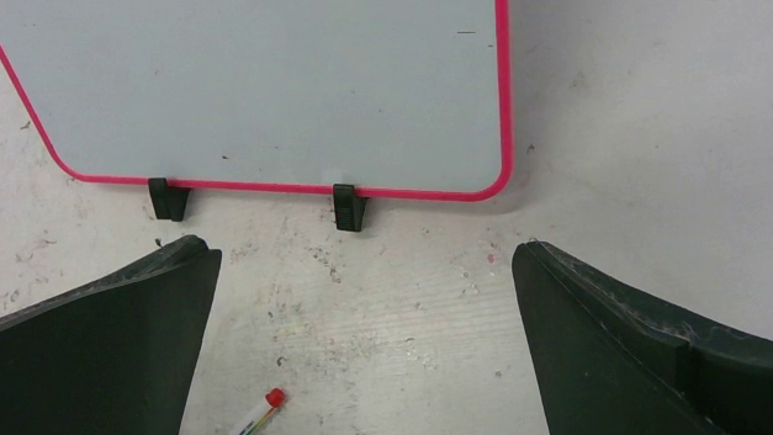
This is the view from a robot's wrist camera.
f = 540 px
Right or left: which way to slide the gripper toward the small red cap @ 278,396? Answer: Left
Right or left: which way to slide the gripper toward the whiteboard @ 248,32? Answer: Left
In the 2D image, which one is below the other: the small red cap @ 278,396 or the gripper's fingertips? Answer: The small red cap @ 278,396
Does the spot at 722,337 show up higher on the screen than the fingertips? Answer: No
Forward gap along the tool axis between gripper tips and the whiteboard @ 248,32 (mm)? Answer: 175mm
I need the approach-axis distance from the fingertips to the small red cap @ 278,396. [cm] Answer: 3cm
